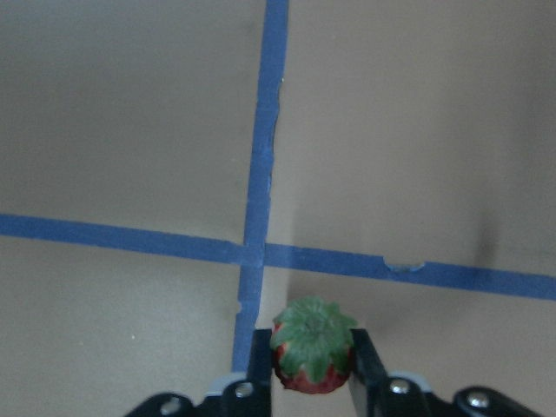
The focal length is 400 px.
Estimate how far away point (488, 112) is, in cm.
15.6
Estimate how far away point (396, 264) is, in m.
0.165
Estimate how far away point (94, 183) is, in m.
0.174
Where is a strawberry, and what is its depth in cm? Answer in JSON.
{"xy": [311, 340], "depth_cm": 13.9}
